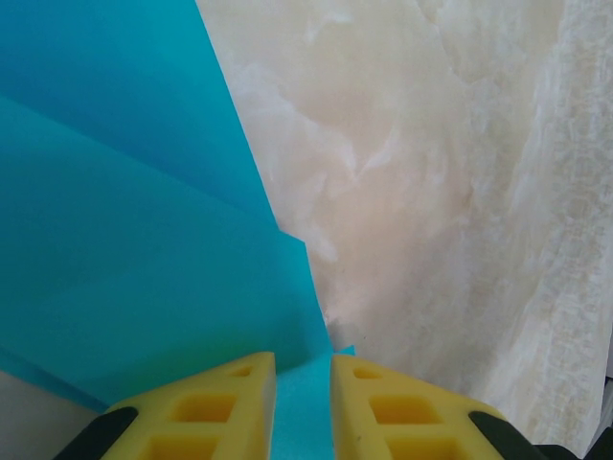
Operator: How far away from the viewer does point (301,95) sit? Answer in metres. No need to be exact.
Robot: 0.09 m
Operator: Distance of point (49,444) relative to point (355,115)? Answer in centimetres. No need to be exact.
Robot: 10 cm
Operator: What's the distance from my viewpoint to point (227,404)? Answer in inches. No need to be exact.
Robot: 3 in
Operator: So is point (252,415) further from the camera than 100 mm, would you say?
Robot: Nope
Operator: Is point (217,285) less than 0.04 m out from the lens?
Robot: Nope
